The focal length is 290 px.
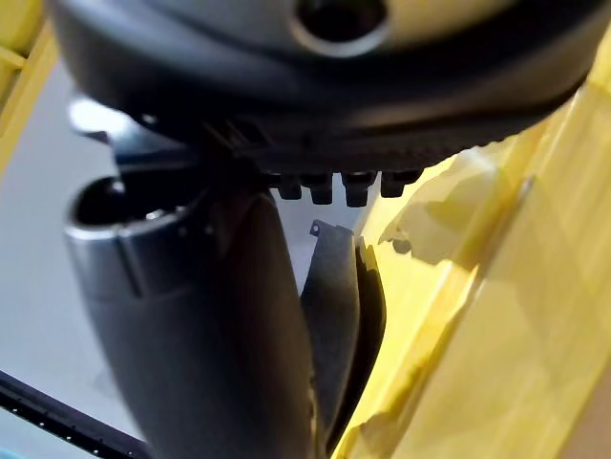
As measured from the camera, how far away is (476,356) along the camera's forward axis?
82mm

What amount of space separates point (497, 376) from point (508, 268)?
0.031 meters

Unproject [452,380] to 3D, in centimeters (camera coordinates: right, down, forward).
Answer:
(4.0, 4.1, 8.3)

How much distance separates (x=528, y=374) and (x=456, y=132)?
0.234 feet

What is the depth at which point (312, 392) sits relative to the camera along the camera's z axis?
73 mm

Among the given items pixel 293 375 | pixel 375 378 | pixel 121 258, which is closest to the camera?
pixel 121 258

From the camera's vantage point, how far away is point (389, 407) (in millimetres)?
89

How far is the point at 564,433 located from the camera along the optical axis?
0.269ft

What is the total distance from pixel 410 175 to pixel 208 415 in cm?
10.1

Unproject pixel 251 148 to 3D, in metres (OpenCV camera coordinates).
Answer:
(-0.014, -0.020, 0.067)

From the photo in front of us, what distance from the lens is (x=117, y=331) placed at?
5.4 centimetres

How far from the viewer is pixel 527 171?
3.30 inches

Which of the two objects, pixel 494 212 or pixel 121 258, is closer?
pixel 121 258

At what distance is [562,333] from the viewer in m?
0.081

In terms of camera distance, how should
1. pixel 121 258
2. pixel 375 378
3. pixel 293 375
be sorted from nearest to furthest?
pixel 121 258 → pixel 293 375 → pixel 375 378

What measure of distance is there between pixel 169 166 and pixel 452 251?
90 mm

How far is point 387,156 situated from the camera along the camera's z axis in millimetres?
74

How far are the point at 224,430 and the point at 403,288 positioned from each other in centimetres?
8.5

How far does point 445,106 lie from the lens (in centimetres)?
5.6

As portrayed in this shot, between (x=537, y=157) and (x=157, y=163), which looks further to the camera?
(x=537, y=157)

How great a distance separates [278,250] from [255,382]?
0.097ft

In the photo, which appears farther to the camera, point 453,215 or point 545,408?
point 453,215

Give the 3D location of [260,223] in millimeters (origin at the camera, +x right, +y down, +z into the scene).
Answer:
(-12, -3, 67)
